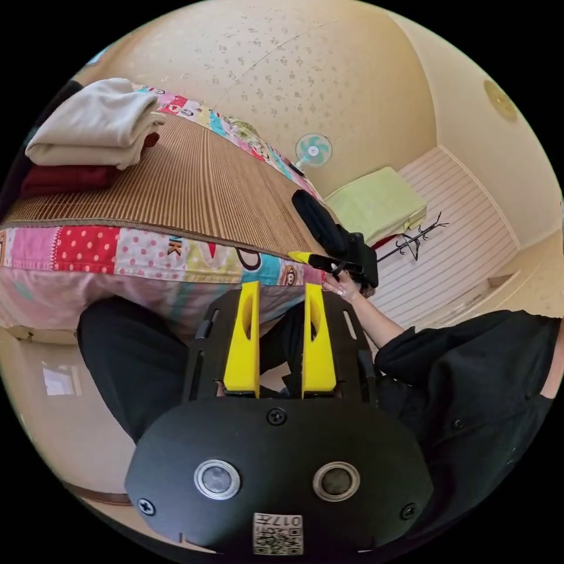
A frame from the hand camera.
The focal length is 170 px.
How far into the scene is the surface at (210, 209), counting from the camera (cm)? Tell me briefly. About 31.8 cm from the camera.
Estimate the extra distance from the camera to the surface at (280, 165) compared with the bed at (194, 175). In cm, please. Answer in a sentence. It's 80.4 cm farther away.
For this image, determine the depth of the surface at (391, 275). In cm, please. Answer in a sentence. That's 223.3 cm.
